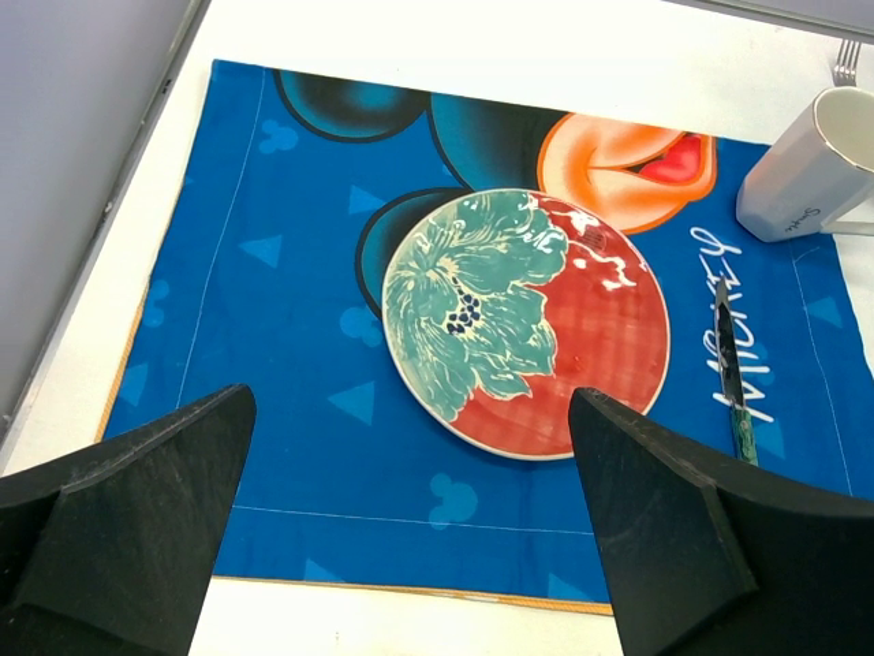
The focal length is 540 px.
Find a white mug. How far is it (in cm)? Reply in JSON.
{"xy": [814, 174], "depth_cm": 39.3}
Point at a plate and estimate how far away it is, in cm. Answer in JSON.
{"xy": [520, 301], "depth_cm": 41.3}
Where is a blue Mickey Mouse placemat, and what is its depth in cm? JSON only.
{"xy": [314, 171], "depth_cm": 44.8}
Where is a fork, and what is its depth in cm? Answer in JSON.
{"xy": [848, 55], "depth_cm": 59.4}
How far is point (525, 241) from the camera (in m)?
0.432
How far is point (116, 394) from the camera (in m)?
0.361
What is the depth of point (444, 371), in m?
0.379
